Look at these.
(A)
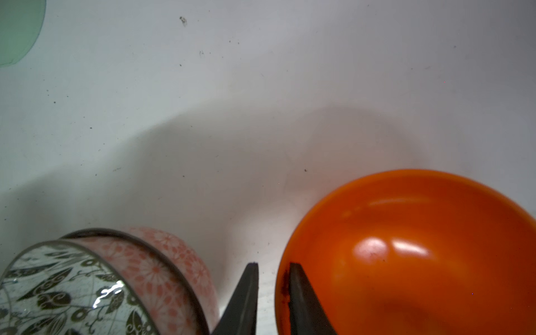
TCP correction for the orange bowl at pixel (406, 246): 7.4cm right and 0.5cm up
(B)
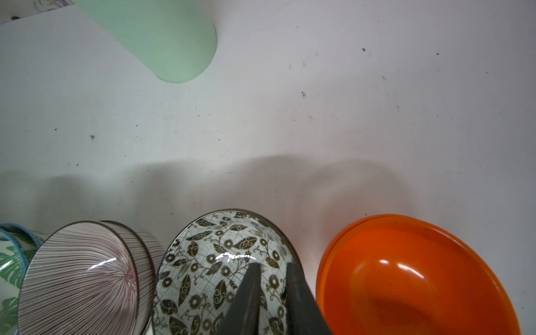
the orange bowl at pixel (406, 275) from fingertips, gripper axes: 11.5cm right, 6.0cm down and 4.2cm forward
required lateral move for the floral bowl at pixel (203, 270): left
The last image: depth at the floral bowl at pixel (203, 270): 17.7cm
